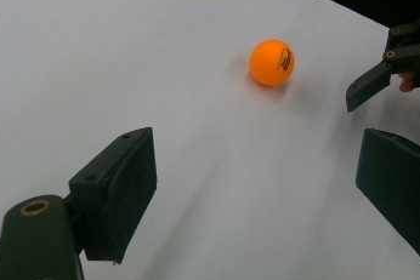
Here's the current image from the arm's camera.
Prompt: Can you tell how far the ball at (271,62) is from the camera?
Response: 218 mm.

Prompt: Before the grasp: does the ball at (271,62) fit within a 20 mm grip aperture? Answer yes or no.
Response: No.

